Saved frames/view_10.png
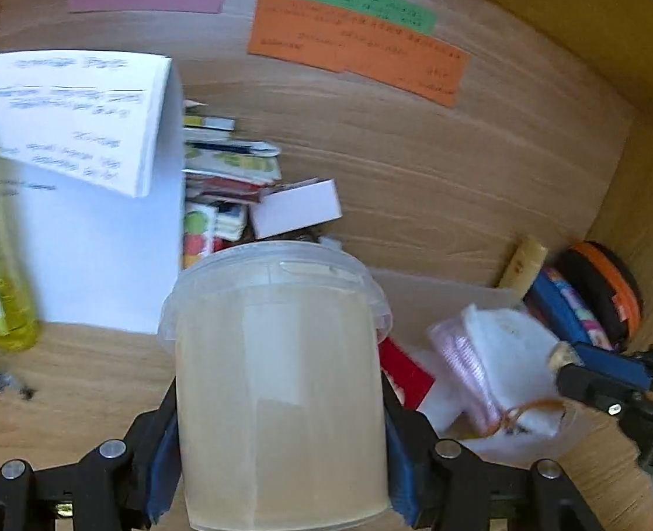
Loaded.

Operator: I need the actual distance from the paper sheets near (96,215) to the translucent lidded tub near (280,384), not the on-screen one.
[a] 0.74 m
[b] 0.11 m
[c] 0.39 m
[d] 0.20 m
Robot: d
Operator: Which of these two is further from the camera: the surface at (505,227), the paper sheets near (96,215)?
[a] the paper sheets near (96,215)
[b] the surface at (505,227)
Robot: b
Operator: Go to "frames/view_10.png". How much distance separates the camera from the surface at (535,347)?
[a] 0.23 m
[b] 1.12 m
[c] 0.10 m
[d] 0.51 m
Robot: a
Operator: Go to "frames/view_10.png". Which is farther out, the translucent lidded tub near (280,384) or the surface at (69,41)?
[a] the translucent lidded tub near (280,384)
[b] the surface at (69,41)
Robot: b
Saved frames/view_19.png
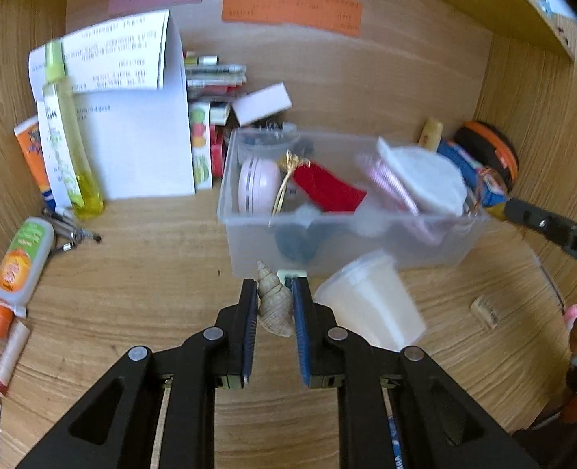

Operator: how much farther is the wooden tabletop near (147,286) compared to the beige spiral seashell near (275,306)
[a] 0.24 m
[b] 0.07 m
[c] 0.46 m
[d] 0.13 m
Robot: b
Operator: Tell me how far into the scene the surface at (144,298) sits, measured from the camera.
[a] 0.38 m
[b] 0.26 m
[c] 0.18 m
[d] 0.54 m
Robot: c
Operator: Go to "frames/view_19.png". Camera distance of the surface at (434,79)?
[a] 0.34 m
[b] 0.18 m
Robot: a
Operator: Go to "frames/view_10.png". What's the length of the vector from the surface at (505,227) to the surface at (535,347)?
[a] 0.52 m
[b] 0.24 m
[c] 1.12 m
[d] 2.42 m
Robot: b
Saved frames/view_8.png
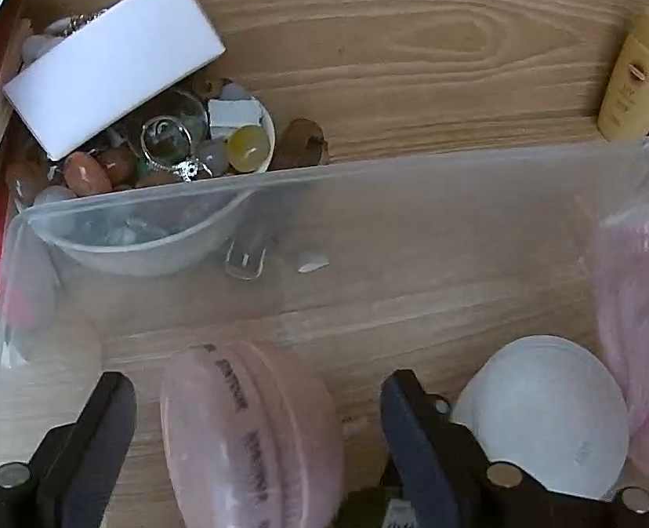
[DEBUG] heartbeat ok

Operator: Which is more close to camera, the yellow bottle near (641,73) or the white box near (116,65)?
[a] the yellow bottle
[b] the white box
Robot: b
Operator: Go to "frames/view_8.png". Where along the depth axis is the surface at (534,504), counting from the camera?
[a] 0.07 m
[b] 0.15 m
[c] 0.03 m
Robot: a
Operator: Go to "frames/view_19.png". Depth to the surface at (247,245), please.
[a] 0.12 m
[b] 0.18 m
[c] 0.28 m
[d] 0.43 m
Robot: b
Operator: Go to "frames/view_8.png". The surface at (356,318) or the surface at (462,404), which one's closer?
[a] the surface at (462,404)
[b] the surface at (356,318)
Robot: a
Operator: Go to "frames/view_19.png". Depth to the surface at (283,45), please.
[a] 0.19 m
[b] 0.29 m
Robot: b
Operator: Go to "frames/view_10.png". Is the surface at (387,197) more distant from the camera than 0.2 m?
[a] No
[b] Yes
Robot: b
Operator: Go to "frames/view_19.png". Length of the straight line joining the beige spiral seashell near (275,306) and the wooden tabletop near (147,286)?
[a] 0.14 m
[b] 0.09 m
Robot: a
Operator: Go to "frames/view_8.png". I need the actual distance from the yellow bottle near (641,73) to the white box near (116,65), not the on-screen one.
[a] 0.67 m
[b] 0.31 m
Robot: b
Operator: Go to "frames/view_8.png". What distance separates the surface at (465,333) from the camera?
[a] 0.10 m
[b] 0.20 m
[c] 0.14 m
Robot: b
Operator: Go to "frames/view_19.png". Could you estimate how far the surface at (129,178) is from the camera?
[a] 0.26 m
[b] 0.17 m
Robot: a
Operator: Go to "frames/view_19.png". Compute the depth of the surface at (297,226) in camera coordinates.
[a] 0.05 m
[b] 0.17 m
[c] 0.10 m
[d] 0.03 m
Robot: b
